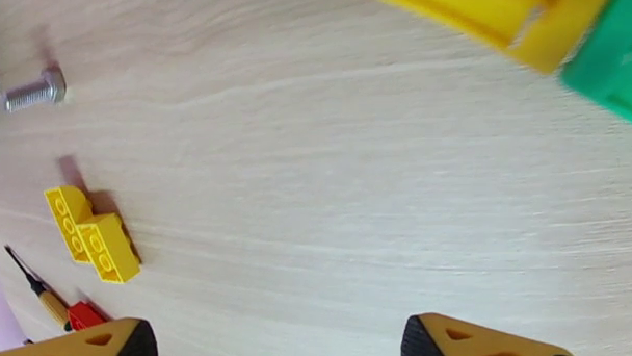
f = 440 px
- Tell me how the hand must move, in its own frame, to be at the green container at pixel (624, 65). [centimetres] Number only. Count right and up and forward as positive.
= (9.1, 5.9, 2.5)
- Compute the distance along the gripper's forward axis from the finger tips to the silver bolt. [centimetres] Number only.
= 20.5
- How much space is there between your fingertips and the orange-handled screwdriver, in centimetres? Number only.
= 44.1
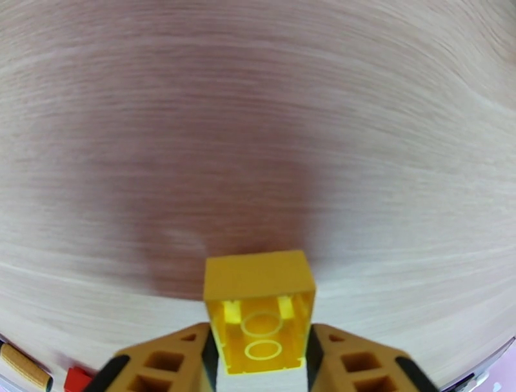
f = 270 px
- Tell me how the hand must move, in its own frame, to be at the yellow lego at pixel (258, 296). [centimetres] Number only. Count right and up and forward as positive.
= (-0.3, 2.9, -0.7)
